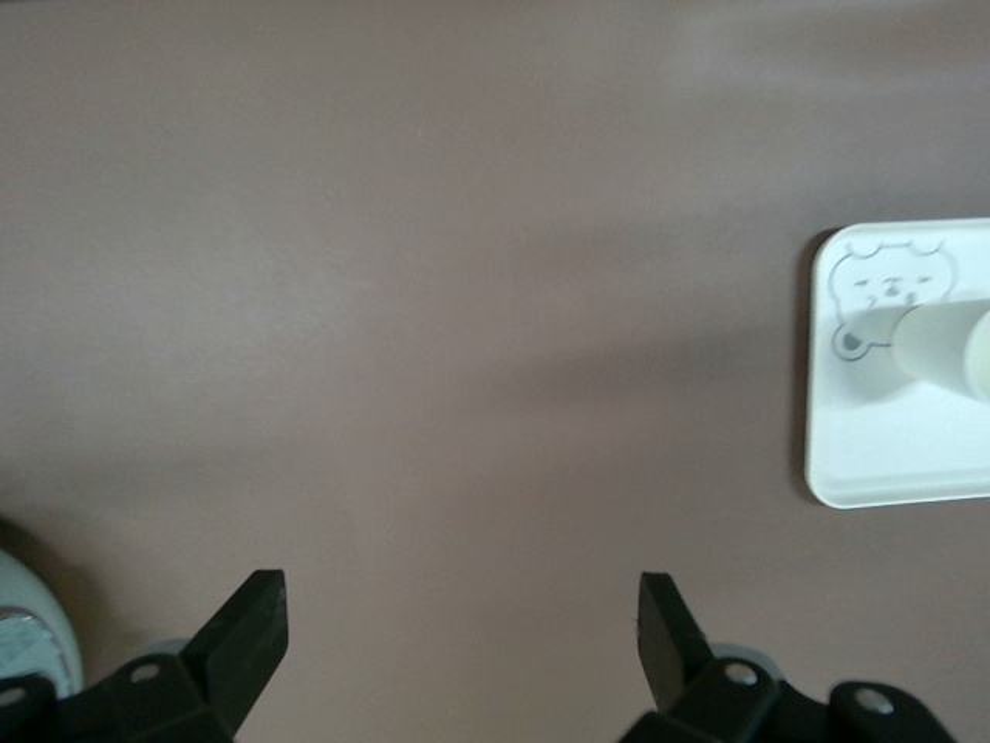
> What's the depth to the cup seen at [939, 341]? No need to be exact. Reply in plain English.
Somewhere near 0.41 metres.
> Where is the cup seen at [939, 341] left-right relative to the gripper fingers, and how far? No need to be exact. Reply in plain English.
0.31 metres to the right, more or less.
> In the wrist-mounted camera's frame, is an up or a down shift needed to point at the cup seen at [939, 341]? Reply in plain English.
Shift up.
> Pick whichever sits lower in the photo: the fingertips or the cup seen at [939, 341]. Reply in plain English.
In the photo, the fingertips appear lower than the cup seen at [939, 341].
